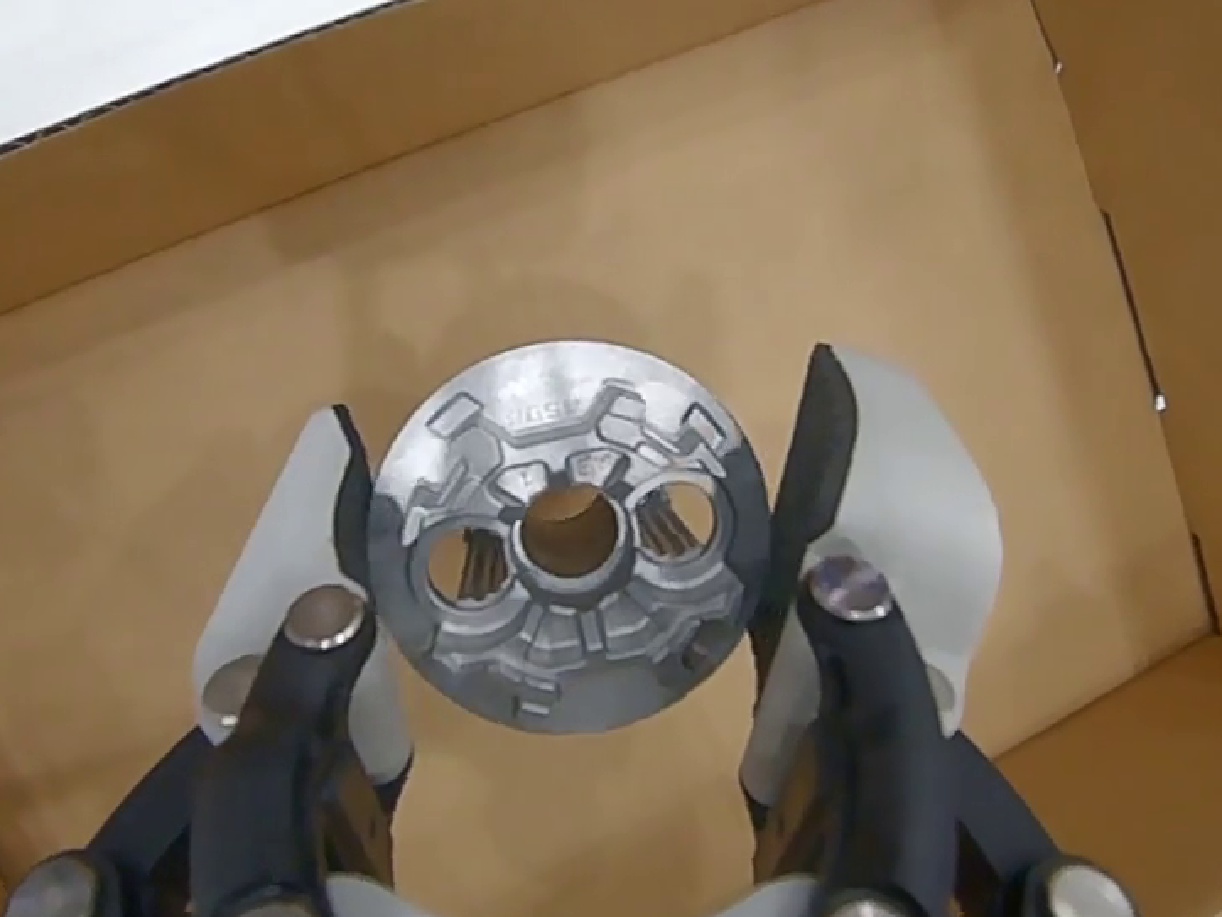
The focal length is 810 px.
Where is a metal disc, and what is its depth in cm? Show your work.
Location: (569, 564)
Edge pixels: (567, 341), (567, 730)
Apparent span = 730 − 341 = 389 px
Actual span ≈ 5.3 cm
Distance = focal length × actual span ÷ apparent span = 810 × 5.3 ÷ 389 = 11.0 cm
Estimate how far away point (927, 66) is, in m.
0.191
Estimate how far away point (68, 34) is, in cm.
16.4
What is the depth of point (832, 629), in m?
0.082
